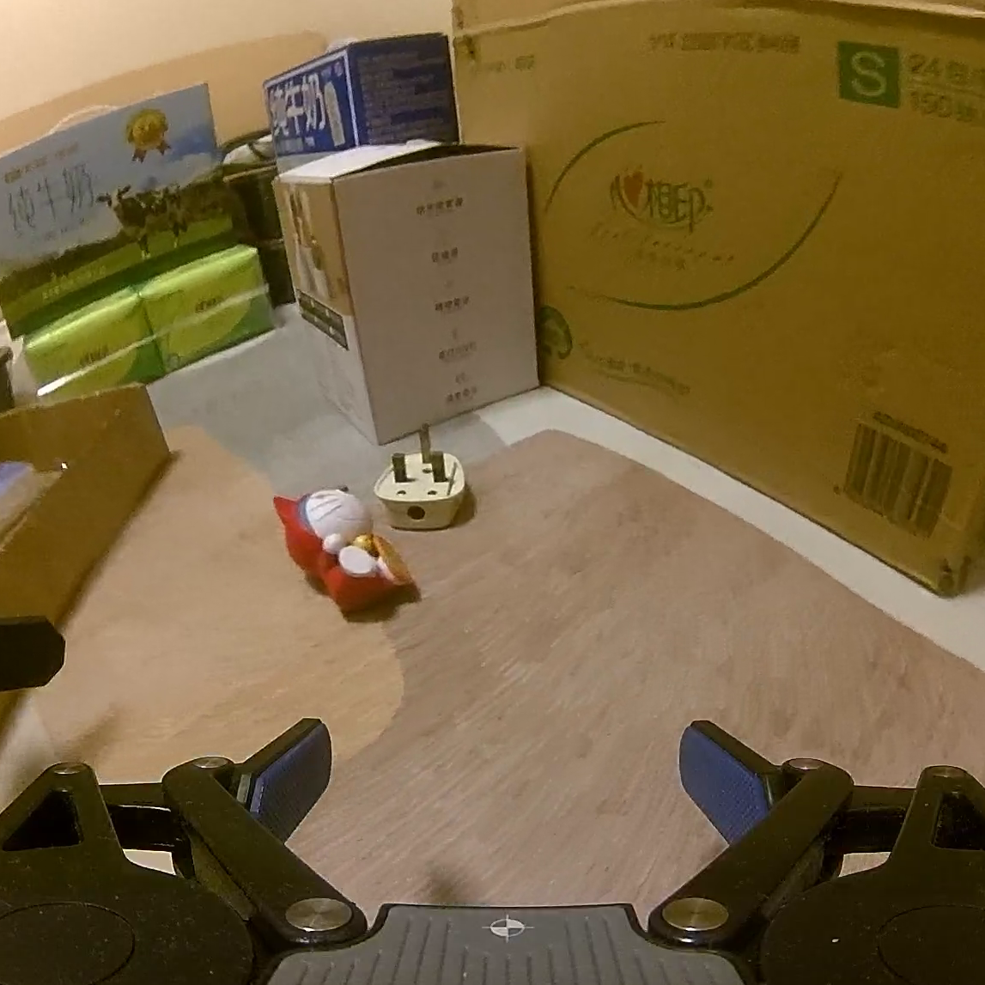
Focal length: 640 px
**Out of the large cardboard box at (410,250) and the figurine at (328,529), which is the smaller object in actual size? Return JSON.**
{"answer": "figurine"}

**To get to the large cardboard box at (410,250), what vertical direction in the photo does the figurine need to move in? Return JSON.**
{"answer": "up"}

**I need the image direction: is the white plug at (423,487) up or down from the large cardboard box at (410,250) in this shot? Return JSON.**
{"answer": "down"}

